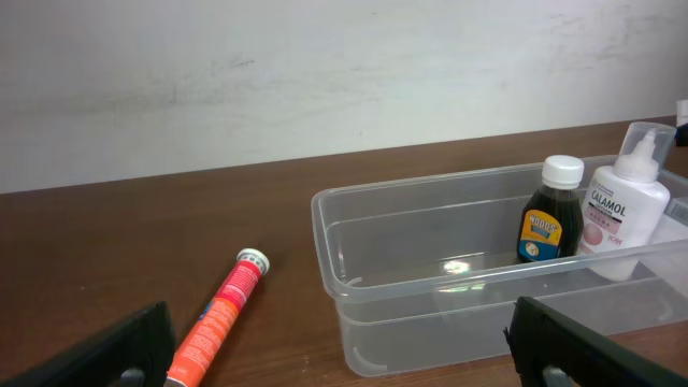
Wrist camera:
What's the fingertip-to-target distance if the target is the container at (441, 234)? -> 27.7 centimeters
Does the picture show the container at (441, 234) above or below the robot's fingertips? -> Above
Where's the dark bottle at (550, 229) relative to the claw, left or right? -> Right
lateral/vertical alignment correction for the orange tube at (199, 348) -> 11.1 centimeters to the left; 14.9 centimeters down
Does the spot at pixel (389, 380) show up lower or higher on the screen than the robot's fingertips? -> Lower
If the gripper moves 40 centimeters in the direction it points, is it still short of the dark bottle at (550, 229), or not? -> No
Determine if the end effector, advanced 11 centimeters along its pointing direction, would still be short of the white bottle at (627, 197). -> Yes
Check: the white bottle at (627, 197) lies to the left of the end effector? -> No
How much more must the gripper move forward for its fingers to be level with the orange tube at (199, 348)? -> 11.4 centimeters
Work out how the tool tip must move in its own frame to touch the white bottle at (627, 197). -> 24.4 centimeters to the right; 6.1 centimeters down; 19.7 centimeters forward
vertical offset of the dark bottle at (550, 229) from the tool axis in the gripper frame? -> 9.6 centimeters down
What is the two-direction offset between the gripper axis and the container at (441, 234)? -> 9.7 centimeters to the right; 12.0 centimeters down
